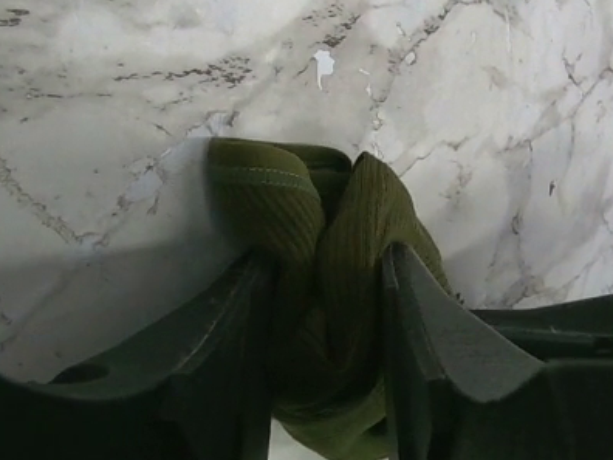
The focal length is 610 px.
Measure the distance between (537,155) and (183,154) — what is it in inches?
7.01

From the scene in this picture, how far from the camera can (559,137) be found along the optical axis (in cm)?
26.4

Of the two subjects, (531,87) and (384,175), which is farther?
(531,87)

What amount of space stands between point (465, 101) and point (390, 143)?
0.039m

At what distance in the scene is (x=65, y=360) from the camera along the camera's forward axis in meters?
0.126

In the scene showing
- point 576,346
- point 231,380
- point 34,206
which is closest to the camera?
point 231,380

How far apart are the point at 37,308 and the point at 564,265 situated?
0.282 metres

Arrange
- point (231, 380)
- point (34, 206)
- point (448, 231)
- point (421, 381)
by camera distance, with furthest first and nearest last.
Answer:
point (448, 231) → point (34, 206) → point (231, 380) → point (421, 381)

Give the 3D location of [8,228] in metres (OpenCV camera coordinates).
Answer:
(-0.051, 0.000, 0.109)

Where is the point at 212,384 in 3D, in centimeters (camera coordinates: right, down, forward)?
(-1.1, 1.9, 7.8)

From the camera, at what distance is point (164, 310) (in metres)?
0.140

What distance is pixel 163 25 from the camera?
11.5 centimetres

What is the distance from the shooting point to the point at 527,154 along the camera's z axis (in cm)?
24.6

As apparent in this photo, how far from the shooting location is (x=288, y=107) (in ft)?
0.473

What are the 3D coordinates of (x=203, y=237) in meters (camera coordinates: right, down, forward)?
(-0.023, 0.002, 0.140)

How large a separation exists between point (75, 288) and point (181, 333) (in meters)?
0.041

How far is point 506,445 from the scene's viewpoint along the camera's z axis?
3.8 cm

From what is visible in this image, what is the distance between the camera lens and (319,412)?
5.71 inches

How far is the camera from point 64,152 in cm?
11.1

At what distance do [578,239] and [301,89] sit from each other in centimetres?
24.1

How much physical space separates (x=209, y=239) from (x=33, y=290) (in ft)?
0.127

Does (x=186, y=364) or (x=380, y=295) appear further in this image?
(x=380, y=295)
